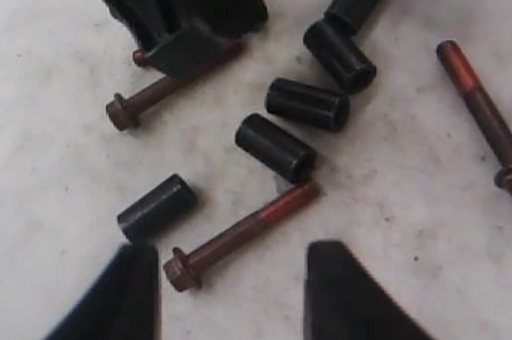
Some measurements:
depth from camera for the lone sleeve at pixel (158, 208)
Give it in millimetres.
The depth is 327 mm.
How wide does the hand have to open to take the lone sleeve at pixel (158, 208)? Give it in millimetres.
roughly 17 mm
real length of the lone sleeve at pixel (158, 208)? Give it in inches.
About 1.5 in, I think.
